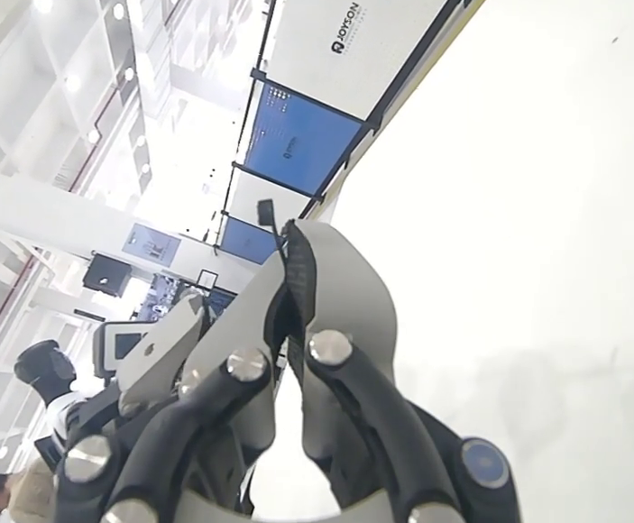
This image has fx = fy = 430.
Point <7, 411> from point <376, 11>, distance? (in m) Just the number.
6.66

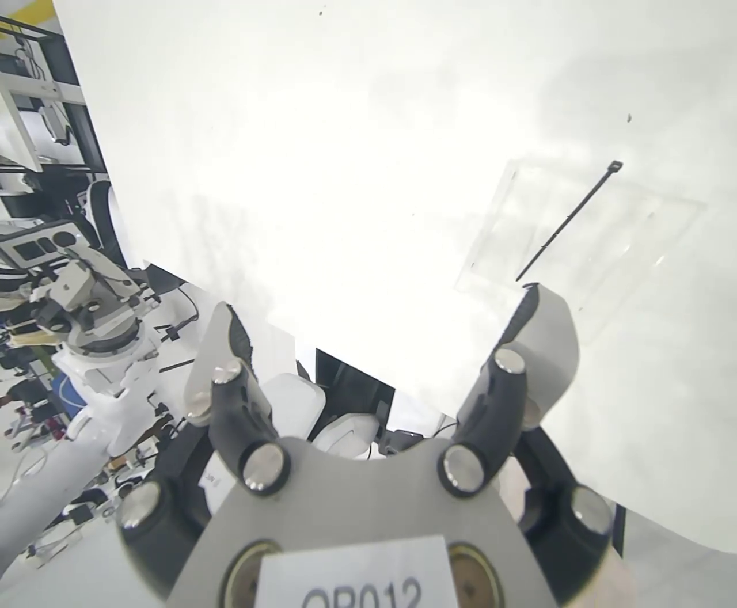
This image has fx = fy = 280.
Point <343, 329> from point <511, 291>, distance? (in m) Just the number.
0.20

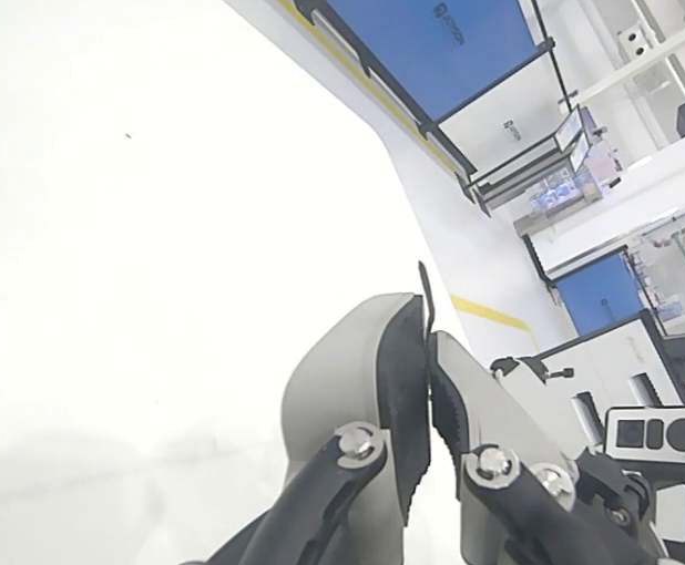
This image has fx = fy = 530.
Point <435, 163> from point <684, 43>, distance? (in m) Just the number.
2.22

